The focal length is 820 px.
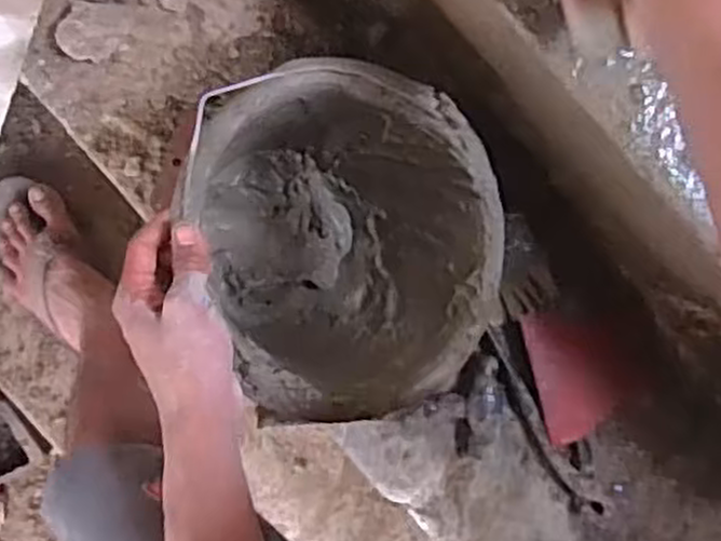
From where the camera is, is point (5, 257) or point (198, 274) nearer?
point (198, 274)

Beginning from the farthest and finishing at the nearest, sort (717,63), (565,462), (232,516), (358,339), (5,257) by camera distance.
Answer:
(5,257) > (565,462) > (358,339) > (232,516) > (717,63)

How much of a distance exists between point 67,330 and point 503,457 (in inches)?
18.80

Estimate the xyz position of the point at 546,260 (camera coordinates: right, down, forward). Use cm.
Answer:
(15.9, -0.9, 77.7)

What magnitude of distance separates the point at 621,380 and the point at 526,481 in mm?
126

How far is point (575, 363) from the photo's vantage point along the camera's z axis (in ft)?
2.63

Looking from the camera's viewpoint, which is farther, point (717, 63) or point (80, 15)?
point (80, 15)

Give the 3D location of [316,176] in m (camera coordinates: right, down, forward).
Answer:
(-0.041, -0.083, 0.733)

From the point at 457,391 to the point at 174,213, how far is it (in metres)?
0.35

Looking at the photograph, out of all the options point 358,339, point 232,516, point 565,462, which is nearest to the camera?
point 232,516

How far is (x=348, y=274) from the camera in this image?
2.434 feet

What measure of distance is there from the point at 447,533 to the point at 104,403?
0.36 meters

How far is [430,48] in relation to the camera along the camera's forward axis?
29.04 inches

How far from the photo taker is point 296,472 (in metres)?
1.03

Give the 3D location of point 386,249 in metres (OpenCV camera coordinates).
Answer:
(0.020, -0.018, 0.729)

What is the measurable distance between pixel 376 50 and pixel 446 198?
0.565ft

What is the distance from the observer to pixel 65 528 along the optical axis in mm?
519

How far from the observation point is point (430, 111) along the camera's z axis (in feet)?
2.03

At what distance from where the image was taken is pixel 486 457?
798 millimetres

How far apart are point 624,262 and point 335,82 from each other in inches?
13.64

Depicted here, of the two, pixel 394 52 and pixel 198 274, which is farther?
pixel 394 52

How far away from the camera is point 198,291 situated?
19.91 inches

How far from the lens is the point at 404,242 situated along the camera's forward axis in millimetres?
718
